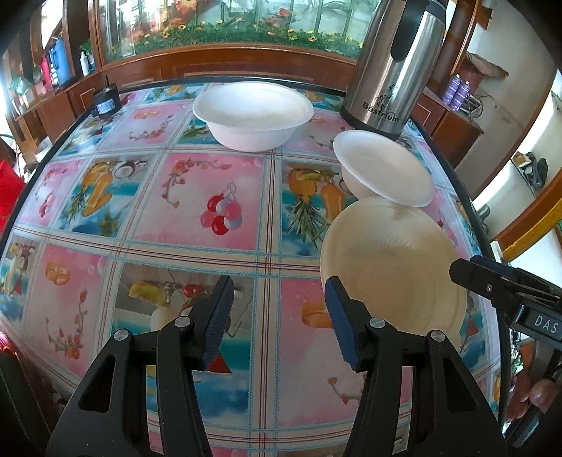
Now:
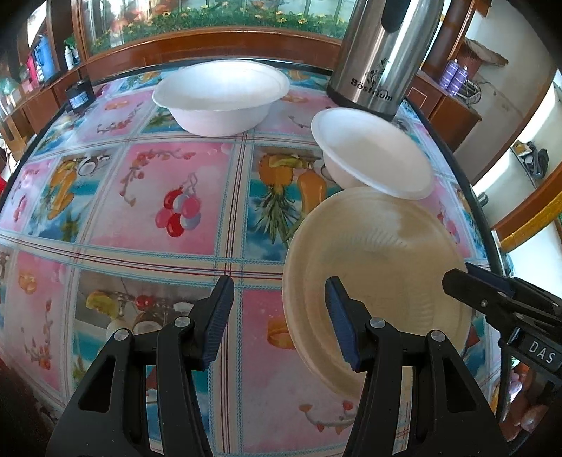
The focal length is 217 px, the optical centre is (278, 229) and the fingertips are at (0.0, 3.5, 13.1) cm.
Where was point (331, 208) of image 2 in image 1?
[351, 215]
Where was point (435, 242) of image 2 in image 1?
[437, 245]
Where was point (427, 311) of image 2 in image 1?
[430, 304]
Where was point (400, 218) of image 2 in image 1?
[408, 224]
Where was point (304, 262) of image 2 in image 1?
[330, 258]
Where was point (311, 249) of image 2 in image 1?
[335, 248]
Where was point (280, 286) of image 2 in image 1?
[311, 276]
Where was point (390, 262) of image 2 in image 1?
[400, 261]
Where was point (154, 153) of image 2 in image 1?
[192, 162]
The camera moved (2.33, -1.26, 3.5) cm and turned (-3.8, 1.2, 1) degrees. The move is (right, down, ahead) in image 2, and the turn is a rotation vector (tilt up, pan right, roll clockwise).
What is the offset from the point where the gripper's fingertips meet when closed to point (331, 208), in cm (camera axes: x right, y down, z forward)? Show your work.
Match in image 1: (351, 215)
Lens distortion: too large to triangulate
Depth by eye: about 13.5 cm
Right of the camera = (x - centre x) * depth / focal length = (331 - 278) * 13.5 / 217 = 3.3 cm
Down from the camera = (y - centre y) * depth / focal length = (208 - 229) * 13.5 / 217 = -1.3 cm
Offset = (right, down, depth) - fingertips = (3.3, -1.3, 13.5) - (0.0, 3.5, 13.1) = (3.3, -4.8, 0.4) cm
Is that point where the fingertips would close? no
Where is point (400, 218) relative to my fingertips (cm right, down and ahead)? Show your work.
Match in image 1: (408, 224)
Lens distortion: too large to triangulate
Depth by eye: about 15.4 cm
Right of the camera: about 9.8 cm
Down from the camera: about -0.9 cm
Offset = (right, down, depth) - fingertips = (9.8, -0.9, 15.4) - (0.0, 3.5, 13.1) = (9.8, -4.4, 2.3) cm
Is that point where the fingertips would close? no
